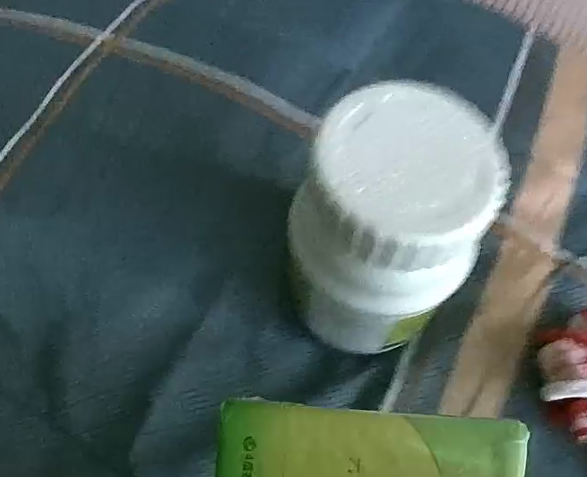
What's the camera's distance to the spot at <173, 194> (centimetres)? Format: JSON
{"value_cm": 22.4}
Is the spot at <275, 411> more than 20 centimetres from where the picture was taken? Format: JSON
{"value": false}
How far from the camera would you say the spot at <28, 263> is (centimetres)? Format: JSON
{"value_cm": 20.8}
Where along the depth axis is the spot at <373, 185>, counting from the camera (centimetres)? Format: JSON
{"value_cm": 12.8}
